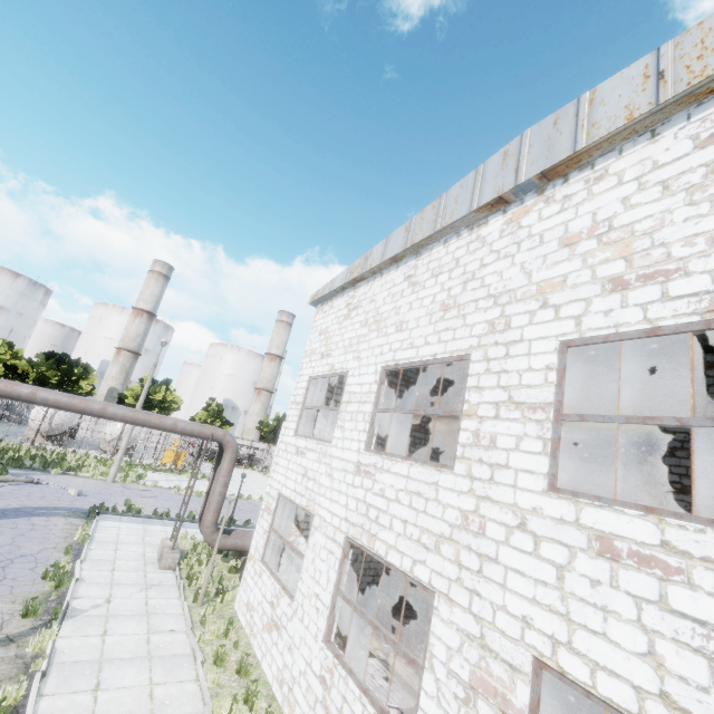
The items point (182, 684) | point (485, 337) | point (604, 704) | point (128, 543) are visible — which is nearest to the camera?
point (604, 704)

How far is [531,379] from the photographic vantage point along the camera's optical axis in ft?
17.7

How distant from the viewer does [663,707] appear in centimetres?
323

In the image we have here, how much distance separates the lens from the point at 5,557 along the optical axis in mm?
11547

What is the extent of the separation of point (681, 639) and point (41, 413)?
4258 centimetres

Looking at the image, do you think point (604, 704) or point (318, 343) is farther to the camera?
point (318, 343)

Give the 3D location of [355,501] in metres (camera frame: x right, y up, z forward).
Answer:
(-0.04, -3.28, 8.10)

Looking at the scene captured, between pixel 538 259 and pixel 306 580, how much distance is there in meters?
8.74

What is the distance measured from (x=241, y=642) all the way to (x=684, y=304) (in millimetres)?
12542

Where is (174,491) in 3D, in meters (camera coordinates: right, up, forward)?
(-13.01, -9.59, 25.47)

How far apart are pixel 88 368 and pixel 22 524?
42.0 m

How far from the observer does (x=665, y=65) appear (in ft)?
16.1

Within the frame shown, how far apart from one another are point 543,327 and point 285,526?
11.1 meters

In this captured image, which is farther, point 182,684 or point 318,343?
point 318,343

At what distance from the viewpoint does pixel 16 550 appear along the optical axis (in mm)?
12156

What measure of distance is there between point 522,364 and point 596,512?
2247 millimetres

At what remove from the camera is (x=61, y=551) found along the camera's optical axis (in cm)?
1285

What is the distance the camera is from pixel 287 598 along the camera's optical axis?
919cm

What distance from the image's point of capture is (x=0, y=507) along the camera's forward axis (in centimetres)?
1566

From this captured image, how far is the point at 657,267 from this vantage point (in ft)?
14.6

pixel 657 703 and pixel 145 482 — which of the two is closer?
pixel 657 703

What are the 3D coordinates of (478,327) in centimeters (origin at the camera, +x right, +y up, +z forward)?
(226, 55, 667)

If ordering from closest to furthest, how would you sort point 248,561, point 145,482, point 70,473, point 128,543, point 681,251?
point 681,251 → point 248,561 → point 128,543 → point 70,473 → point 145,482
